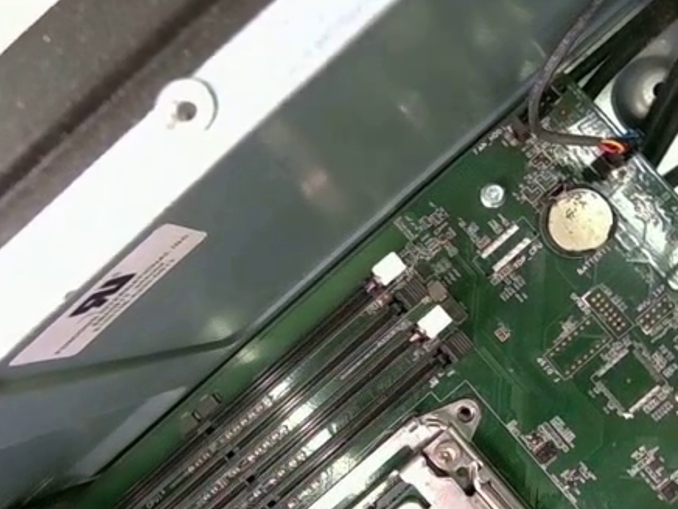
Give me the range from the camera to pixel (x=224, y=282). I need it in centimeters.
13.3 cm
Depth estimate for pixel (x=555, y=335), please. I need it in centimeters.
18.8 cm
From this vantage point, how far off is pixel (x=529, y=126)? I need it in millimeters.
182 mm
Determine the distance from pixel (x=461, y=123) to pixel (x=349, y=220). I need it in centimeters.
4.1 cm
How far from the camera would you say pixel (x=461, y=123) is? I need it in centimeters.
17.1 cm
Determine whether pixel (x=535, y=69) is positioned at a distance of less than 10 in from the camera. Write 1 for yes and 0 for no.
1
